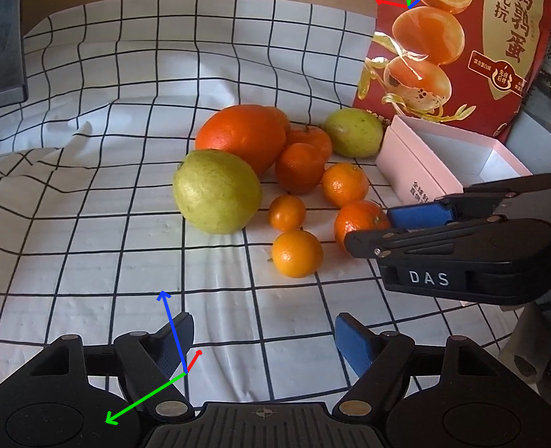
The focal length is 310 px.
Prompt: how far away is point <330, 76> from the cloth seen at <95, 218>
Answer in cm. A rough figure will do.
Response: 35 cm.

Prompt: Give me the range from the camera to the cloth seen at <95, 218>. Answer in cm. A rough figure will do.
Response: 23 cm.

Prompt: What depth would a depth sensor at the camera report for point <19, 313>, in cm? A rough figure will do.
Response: 16 cm.

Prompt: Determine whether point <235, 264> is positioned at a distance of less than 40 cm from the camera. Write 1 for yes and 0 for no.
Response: 1

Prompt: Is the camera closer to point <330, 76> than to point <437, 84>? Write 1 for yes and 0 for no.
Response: 0

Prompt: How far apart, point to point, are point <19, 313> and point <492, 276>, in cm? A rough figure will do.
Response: 28 cm.

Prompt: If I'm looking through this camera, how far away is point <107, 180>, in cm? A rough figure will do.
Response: 27 cm.

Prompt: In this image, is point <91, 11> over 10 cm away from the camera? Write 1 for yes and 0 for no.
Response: 1

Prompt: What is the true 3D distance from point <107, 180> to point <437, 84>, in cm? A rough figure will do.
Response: 38 cm.

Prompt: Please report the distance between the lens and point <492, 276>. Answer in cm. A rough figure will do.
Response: 10 cm.

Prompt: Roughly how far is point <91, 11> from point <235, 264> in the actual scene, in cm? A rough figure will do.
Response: 36 cm.

